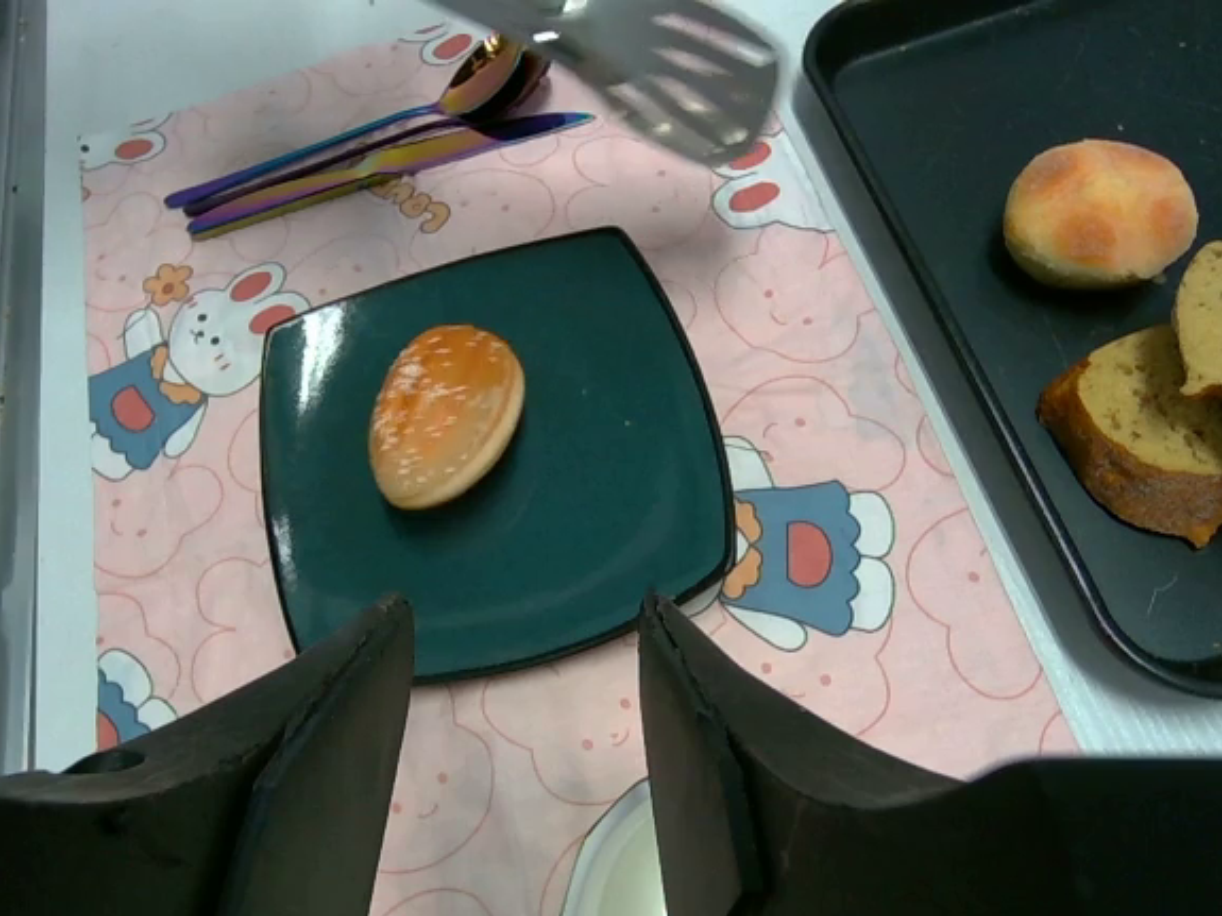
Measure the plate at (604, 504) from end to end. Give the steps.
Real size ~ 18.6 cm
Opposite edges: (269, 527), (708, 402)
Size in pixels = sqrt((708 - 269)**2 + (527 - 402)**2) = 456 px
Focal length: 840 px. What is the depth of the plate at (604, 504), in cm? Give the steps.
Distance = focal length * real size / size in pixels = 840 * 18.6 / 456 = 34.3 cm
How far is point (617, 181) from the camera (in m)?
0.399
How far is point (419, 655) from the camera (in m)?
0.314
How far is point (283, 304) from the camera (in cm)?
40.6
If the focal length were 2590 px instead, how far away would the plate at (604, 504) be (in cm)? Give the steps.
Distance = focal length * real size / size in pixels = 2590 * 18.6 / 456 = 105.6 cm
